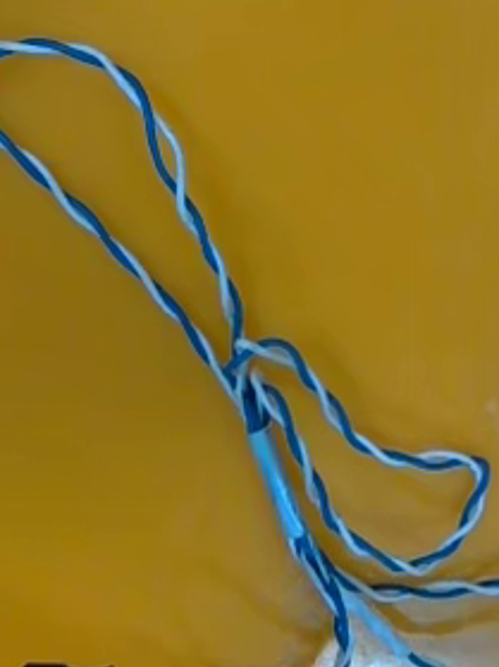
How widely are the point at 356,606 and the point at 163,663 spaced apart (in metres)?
0.037

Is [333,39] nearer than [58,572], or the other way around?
[333,39]

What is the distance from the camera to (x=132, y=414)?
0.521 ft

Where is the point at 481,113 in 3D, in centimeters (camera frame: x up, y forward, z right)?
(3.2, 13.4, 3.4)

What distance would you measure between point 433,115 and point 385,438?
54 mm

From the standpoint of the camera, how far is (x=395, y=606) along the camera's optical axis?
17.1cm

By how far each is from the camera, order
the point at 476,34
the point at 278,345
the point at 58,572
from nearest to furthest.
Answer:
1. the point at 476,34
2. the point at 278,345
3. the point at 58,572

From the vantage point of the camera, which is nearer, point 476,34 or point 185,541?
point 476,34

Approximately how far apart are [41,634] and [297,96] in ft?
0.353

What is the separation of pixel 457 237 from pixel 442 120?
0.018 meters

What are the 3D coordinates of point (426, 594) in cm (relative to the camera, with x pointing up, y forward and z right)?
(-4.6, 16.9, 3.1)

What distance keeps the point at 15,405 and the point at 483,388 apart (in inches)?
3.00

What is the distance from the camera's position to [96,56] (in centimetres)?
13.5

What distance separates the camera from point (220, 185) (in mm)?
142

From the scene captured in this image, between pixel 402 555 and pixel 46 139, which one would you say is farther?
pixel 402 555

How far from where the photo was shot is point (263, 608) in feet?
0.568

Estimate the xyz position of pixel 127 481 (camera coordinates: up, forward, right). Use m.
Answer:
(-0.024, 0.164, -0.020)

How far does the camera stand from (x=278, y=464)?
16.1 centimetres

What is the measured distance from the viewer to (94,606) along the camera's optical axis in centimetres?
17.5

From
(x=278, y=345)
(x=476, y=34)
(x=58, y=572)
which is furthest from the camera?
(x=58, y=572)

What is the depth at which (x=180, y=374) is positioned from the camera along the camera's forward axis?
155mm

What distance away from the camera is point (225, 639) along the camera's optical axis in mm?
176
